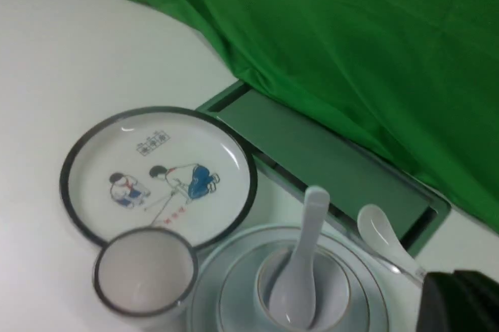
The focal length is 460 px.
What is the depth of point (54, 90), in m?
0.520
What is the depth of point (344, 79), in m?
0.510
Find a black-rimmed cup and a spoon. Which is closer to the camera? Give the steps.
Black-rimmed cup: pixel (145, 274), depth ≈ 36.0 cm
Spoon: pixel (374, 226), depth ≈ 45.7 cm
Comparison: 36.0 < 45.7
Closer: black-rimmed cup
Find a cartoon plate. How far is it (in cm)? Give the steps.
Position in the image: (158, 170)
Edge pixels: (61, 173), (256, 179)
Span in the image = √((256 - 61)² + (179 - 173)²) = 195 px
Actual span ≈ 18.5 cm
Depth = focal length × actual span / span in the image = 460 × 18.5 / 195 = 43.6 cm
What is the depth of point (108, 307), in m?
0.325
